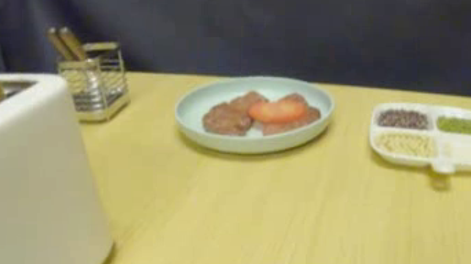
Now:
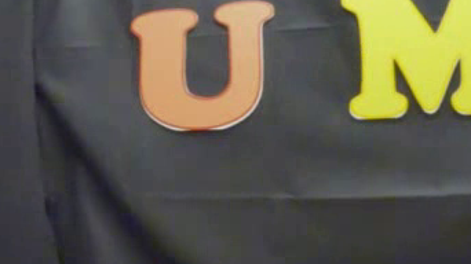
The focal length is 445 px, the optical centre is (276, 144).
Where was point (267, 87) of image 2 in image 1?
out of view
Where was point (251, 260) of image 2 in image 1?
[190, 51]
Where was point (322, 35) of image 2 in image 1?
out of view
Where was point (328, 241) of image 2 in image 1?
[269, 28]
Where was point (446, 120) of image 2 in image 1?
out of view
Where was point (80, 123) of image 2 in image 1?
out of view
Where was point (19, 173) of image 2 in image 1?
out of view
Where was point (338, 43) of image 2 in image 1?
out of view
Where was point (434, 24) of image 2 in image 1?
out of view
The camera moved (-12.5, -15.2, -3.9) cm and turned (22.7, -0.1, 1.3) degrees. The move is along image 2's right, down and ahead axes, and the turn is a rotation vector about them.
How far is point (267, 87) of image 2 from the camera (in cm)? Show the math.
Match in image 1: out of view, so can't triangulate
Depth by eye ≈ 94.4 cm
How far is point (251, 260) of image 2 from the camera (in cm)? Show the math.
Match in image 1: (190, 51)
Lens distortion: too large to triangulate
Depth by eye ≈ 96.1 cm
